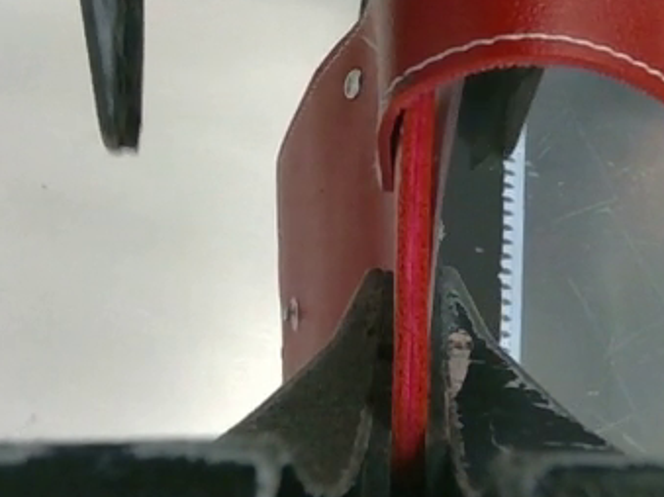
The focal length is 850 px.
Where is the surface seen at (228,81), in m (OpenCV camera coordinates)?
(-0.068, -0.112, 0.569)

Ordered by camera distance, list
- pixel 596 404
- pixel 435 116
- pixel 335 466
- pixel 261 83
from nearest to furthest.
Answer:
pixel 335 466
pixel 435 116
pixel 596 404
pixel 261 83

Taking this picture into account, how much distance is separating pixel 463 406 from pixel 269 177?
18.50 inches

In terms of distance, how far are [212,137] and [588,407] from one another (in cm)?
29.6

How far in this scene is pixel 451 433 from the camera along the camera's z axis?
0.263ft

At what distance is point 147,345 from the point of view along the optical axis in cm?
49.5

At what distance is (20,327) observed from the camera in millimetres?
484

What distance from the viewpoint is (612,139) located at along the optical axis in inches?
24.49

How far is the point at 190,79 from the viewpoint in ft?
1.848

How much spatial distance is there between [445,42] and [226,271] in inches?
17.34

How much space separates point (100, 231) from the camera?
51.2cm

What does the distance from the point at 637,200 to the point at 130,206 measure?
355 millimetres

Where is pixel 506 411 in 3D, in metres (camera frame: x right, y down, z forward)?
(0.018, 0.016, 0.085)

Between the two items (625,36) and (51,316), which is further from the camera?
(51,316)

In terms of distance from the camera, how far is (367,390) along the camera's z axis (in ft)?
0.305

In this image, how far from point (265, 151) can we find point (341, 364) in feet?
1.520

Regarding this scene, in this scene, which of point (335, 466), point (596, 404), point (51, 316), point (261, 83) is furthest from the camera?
point (261, 83)

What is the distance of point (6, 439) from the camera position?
462 mm

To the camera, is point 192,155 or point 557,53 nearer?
point 557,53

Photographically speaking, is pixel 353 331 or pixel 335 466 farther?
pixel 353 331

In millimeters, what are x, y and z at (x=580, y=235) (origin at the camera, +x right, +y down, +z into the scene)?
(176, -9, 583)

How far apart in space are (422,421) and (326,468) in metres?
0.021

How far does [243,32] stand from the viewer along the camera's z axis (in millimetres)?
586
